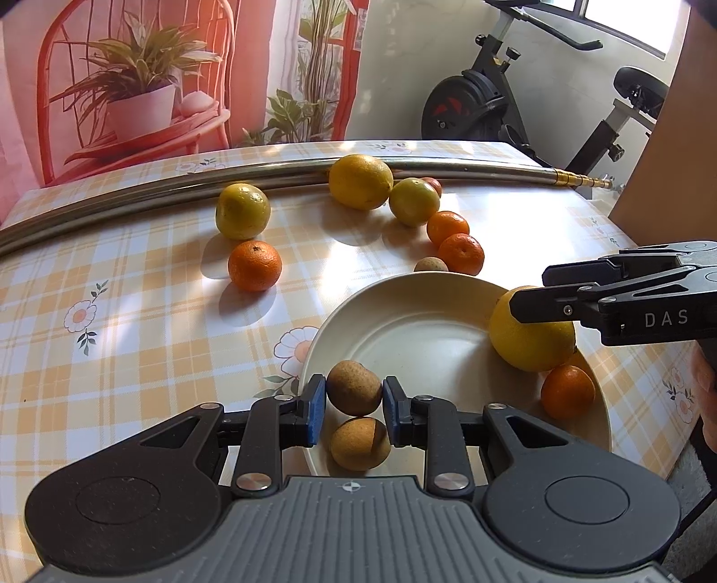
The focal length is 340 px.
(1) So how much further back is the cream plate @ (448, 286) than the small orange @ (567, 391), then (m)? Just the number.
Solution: 0.060
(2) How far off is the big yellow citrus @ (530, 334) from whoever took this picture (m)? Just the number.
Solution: 0.180
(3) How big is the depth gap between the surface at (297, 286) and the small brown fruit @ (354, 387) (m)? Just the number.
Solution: 0.101
